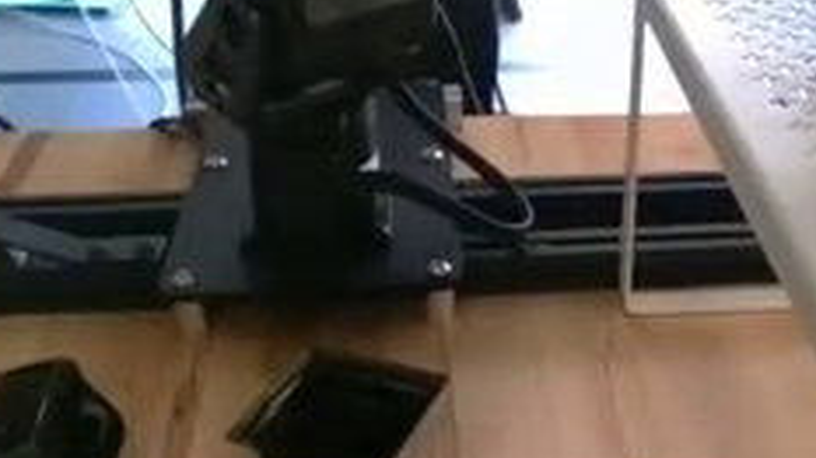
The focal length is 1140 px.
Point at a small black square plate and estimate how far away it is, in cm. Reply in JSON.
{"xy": [327, 428], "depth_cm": 41.8}
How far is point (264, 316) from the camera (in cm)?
48.9
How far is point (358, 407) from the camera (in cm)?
42.5
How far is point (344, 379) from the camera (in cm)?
43.6
